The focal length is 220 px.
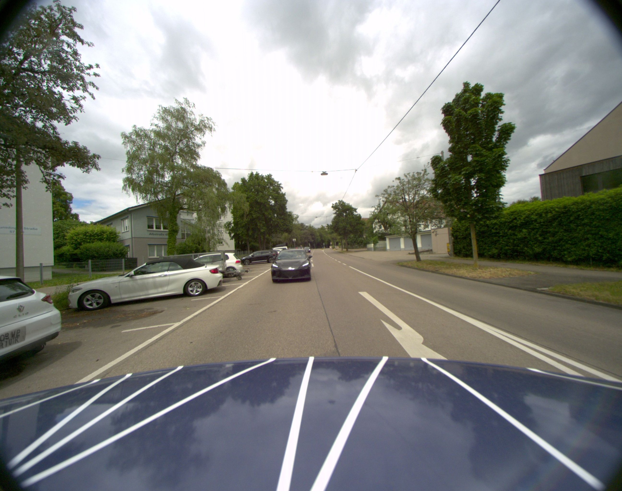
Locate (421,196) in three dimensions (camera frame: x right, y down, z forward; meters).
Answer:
(6.75, -3.19, 13.56)

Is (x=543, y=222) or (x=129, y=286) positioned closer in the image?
(x=129, y=286)

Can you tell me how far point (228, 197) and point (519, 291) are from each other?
24901 millimetres

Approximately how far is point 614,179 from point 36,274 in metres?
44.3

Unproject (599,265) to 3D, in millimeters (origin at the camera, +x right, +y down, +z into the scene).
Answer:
(11449, 687, 8697)

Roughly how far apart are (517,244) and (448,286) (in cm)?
698

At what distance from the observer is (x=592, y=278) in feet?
24.6

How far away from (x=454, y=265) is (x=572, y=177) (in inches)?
541

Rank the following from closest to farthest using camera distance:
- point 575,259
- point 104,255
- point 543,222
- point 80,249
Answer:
point 575,259
point 543,222
point 104,255
point 80,249

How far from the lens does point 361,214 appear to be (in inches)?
1656

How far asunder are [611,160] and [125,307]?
28999 mm

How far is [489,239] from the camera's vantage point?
45.1 ft

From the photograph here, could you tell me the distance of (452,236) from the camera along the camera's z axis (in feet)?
54.6

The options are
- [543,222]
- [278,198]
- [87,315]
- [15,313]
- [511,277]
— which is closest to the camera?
[15,313]

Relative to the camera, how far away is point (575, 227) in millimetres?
9189

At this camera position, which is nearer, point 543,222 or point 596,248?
point 596,248

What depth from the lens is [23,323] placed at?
3028mm

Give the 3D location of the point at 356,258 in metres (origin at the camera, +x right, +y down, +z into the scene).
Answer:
(5.21, 1.28, 25.65)

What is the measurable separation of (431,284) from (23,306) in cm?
1055

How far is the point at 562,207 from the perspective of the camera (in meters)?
9.63

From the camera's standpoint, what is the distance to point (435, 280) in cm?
965

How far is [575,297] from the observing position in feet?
18.1

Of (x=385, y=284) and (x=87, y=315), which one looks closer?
(x=87, y=315)
